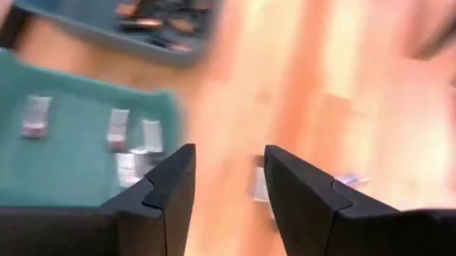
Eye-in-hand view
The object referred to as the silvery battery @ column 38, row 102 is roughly 4.6 cm long.
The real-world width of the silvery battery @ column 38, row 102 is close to 2.4 cm.
